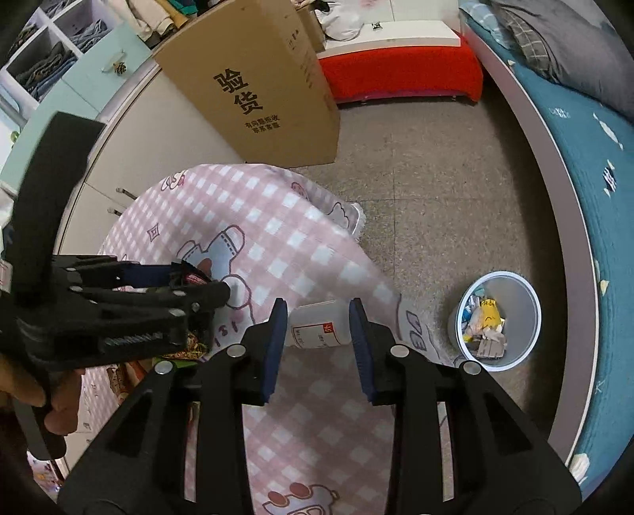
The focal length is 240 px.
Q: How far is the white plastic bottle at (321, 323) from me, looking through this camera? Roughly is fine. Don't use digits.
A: Eleven centimetres
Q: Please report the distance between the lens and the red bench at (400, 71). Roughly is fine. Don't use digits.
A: Eighty-eight centimetres
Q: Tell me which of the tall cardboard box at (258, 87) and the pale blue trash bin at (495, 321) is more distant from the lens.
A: The tall cardboard box
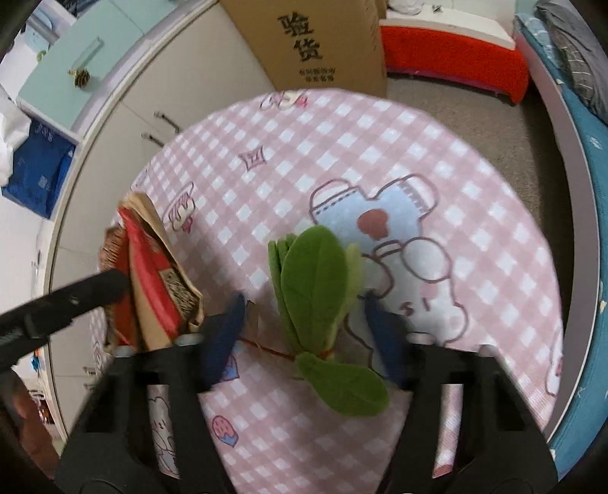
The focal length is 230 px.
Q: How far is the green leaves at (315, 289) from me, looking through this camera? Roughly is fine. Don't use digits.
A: Eleven centimetres
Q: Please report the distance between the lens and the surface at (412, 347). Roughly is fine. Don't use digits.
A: Seven centimetres
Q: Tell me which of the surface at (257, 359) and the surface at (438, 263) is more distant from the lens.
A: The surface at (257, 359)
